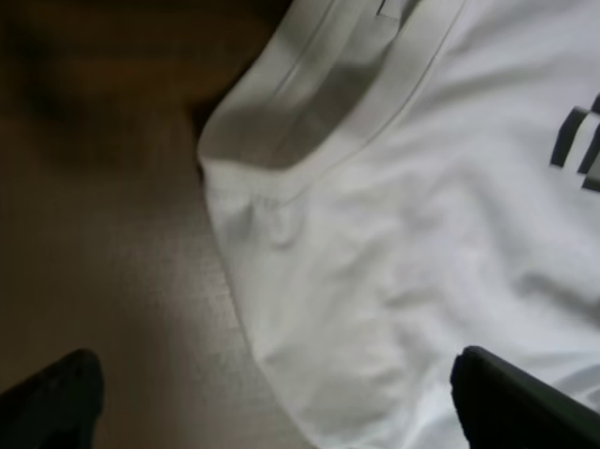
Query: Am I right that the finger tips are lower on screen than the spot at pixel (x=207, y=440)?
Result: No.
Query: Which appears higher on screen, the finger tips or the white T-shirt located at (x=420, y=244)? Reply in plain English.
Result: In the image, the white T-shirt located at (x=420, y=244) appears higher than the finger tips.
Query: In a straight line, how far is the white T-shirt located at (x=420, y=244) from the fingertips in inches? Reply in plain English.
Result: Close to 4.4 in.
